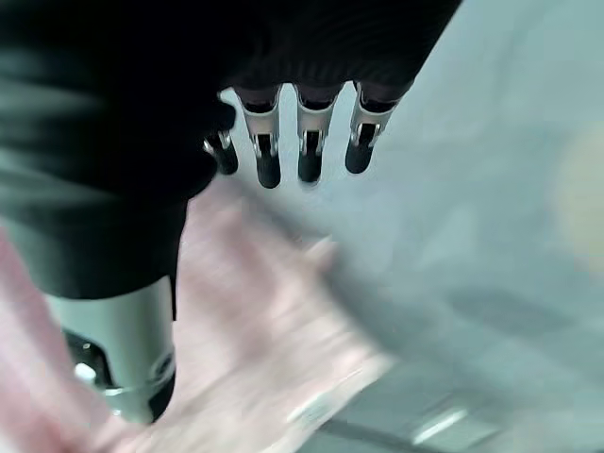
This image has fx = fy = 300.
the surface at (492, 381) to the surface at (551, 391) dist:
9.0 centimeters
depth at the surface at (100, 293):
6.0 centimeters
camera depth of the surface at (376, 92):
10.3 centimeters
the surface at (551, 391) depth:
40.4 centimeters
